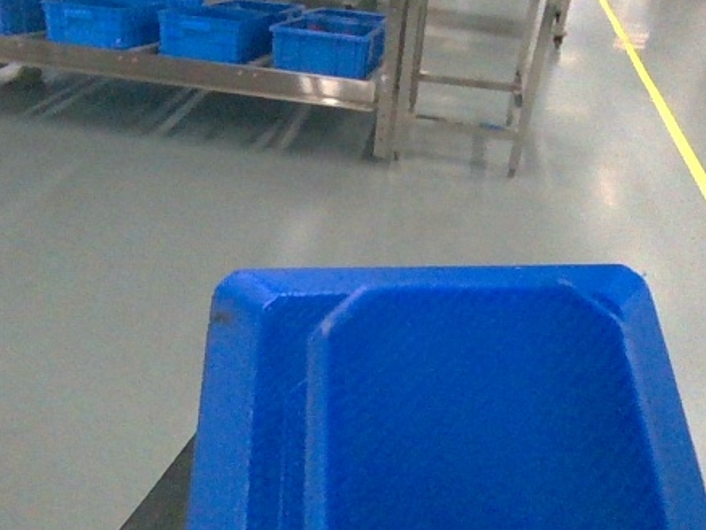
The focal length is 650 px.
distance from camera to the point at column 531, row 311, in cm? Depth: 7 cm.
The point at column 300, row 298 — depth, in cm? Depth: 7 cm.
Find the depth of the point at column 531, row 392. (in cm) Somewhere near 6 cm.
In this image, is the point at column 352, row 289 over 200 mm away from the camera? No
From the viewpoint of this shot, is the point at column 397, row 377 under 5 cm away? No
